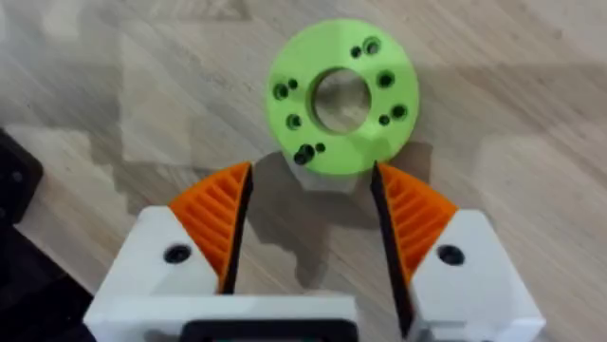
Q1. 17 cm wide hole, the lime-green disc at (x=338, y=44) pass or not
Yes or no?
A1. Yes

Q2. Estimate how far from the lens the small black screw at (x=177, y=252) is. In cm, please. Roughly is fine.
A2. 14 cm

